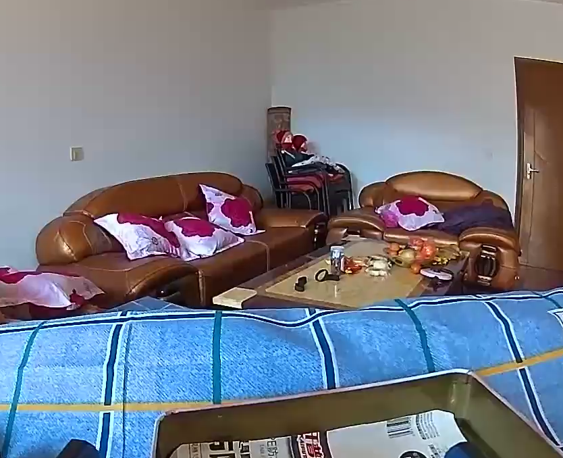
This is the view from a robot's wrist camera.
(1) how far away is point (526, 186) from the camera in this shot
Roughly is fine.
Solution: Approximately 362 centimetres.
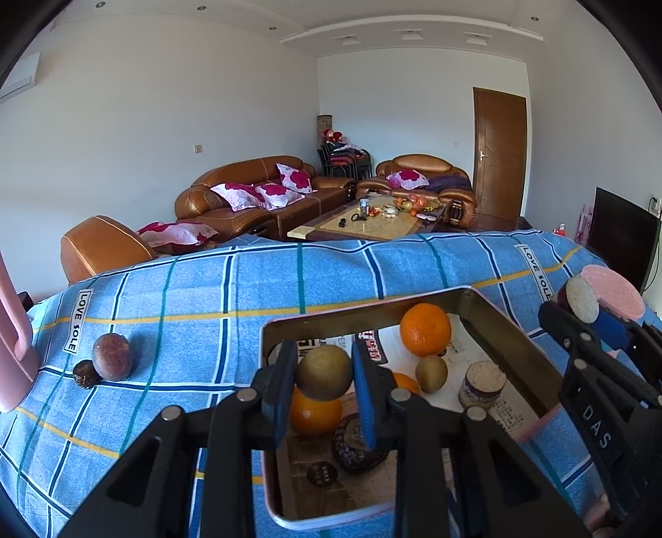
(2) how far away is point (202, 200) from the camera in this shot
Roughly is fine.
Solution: Approximately 201 centimetres.
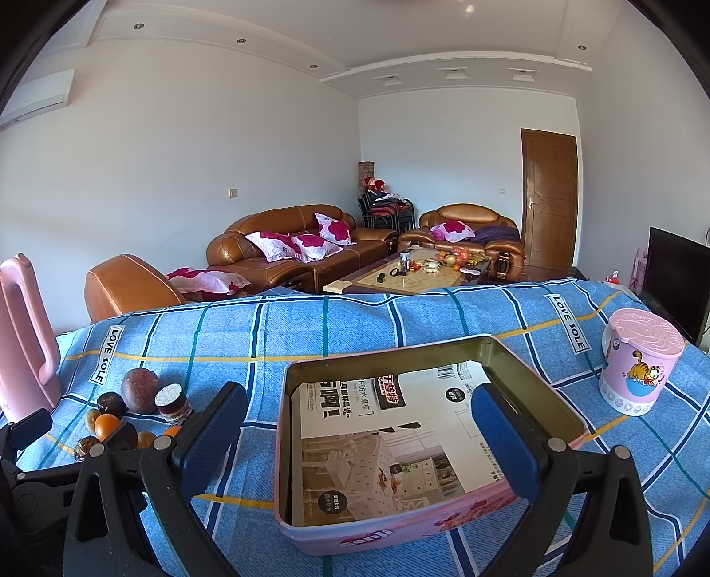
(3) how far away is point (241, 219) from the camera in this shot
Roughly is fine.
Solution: Approximately 241 centimetres.
